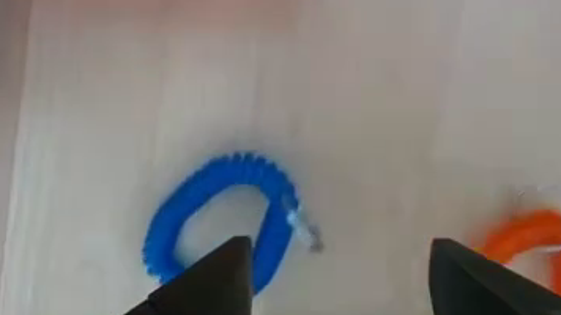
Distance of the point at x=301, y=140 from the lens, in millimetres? 179 millimetres
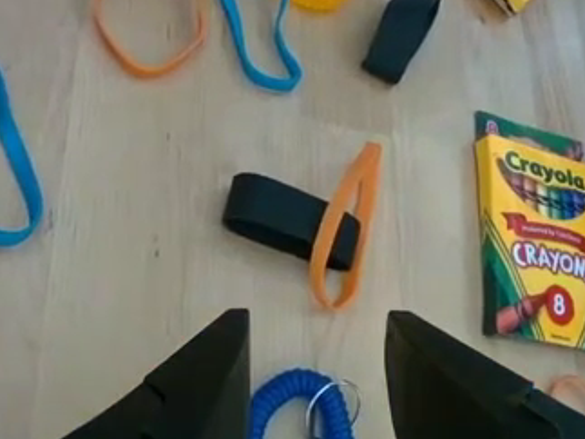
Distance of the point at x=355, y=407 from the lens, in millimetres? 226 millimetres
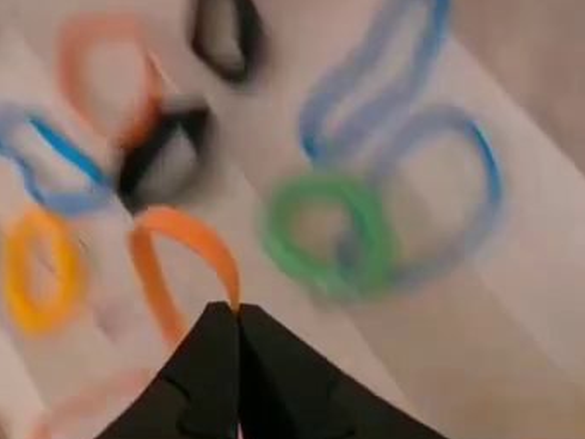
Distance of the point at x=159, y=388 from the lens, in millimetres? 68 millimetres
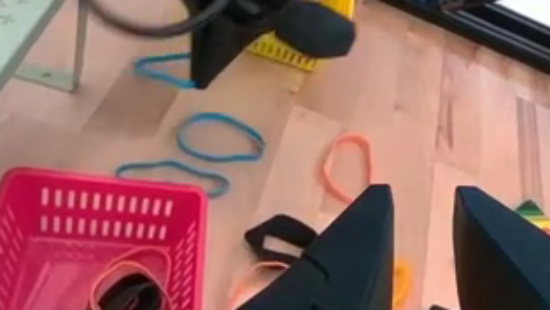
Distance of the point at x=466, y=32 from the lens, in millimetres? 635 millimetres
